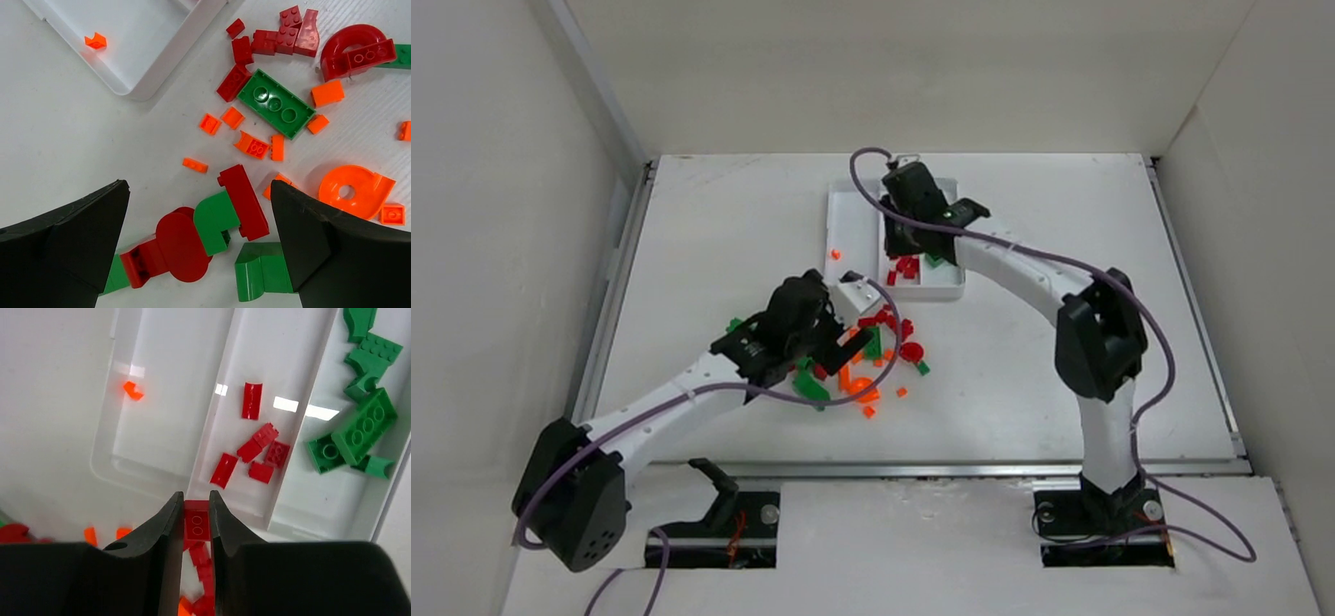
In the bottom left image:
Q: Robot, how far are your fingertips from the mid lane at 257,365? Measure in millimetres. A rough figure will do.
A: 157mm
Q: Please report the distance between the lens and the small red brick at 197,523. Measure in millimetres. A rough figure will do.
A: 143mm
